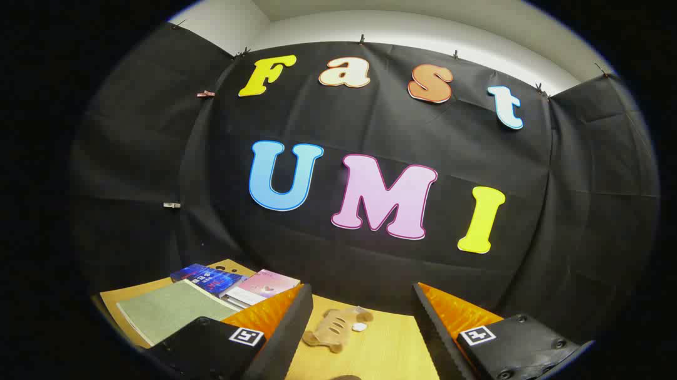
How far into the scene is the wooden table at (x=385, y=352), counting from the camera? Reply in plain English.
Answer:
Looks like 37.9 centimeters.
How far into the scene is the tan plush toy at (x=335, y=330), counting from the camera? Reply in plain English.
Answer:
42.1 centimeters from the camera.
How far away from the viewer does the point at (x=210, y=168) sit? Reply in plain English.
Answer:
96.0 centimeters.
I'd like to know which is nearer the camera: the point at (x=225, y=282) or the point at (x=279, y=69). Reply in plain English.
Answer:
The point at (x=225, y=282), it seems.
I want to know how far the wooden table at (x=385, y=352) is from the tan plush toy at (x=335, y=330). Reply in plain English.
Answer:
Looks like 16.7 centimeters.
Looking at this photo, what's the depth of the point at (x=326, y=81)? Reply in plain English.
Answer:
The depth is 82.3 centimeters.
